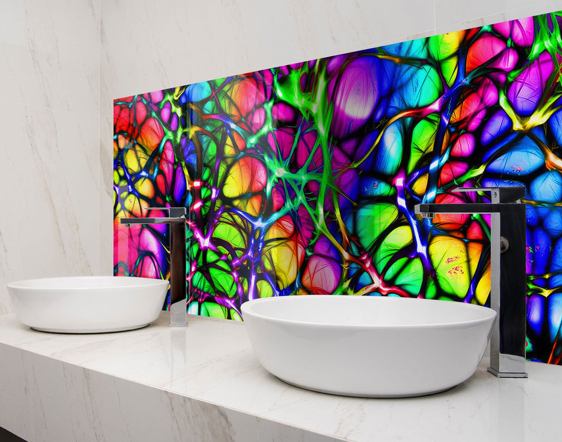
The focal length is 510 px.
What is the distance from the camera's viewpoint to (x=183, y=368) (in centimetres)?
108

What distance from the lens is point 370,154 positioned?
1324 millimetres

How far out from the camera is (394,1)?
130 cm

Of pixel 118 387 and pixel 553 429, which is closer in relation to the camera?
pixel 553 429

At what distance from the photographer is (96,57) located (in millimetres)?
2047

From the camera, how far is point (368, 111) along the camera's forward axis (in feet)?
4.37

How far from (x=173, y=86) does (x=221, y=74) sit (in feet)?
0.72

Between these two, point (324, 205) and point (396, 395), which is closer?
point (396, 395)

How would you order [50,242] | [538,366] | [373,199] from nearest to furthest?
[538,366]
[373,199]
[50,242]

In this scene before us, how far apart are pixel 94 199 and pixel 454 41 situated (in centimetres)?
144

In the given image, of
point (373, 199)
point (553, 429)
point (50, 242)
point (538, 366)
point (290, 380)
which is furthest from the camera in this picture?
point (50, 242)

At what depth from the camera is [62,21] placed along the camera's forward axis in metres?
1.95

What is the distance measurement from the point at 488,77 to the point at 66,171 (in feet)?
4.91

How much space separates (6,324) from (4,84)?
819mm

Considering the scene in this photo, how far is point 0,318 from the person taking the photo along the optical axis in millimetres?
1667

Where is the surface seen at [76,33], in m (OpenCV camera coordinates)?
(-0.79, -0.72, 1.99)

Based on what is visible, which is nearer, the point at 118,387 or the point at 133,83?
the point at 118,387

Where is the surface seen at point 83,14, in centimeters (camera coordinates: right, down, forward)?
(-77, -81, 201)

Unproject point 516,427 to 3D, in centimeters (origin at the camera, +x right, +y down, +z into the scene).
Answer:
(35, 31, 75)

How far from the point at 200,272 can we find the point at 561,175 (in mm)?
1084

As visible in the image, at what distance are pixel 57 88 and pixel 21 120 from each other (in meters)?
0.19

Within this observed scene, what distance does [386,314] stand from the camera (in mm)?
1194

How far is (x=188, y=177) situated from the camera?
1.72m
